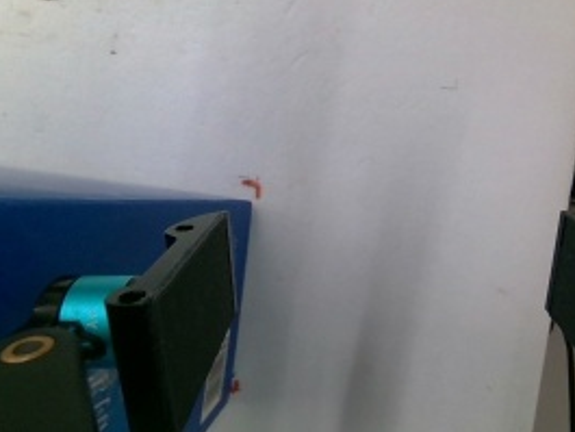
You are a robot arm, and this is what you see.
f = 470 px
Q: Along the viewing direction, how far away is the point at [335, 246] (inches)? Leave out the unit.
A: 8.7
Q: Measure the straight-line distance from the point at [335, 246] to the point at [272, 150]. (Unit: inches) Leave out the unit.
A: 2.1
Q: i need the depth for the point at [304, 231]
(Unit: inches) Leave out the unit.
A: 8.8
